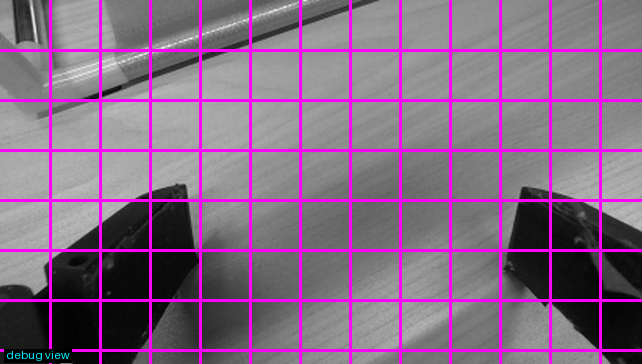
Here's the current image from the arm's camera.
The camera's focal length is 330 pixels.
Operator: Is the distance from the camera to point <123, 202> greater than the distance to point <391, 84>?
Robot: no
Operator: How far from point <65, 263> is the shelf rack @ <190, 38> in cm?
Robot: 9.9 cm
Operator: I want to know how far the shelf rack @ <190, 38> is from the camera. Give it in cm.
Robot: 12.7 cm
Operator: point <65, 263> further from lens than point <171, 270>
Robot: no
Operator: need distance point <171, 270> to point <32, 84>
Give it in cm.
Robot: 8.7 cm
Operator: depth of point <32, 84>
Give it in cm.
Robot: 11.0 cm
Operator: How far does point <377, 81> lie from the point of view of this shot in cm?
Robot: 13.2 cm
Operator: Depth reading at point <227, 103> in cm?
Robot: 12.6 cm
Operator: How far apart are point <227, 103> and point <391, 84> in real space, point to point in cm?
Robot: 6.5 cm
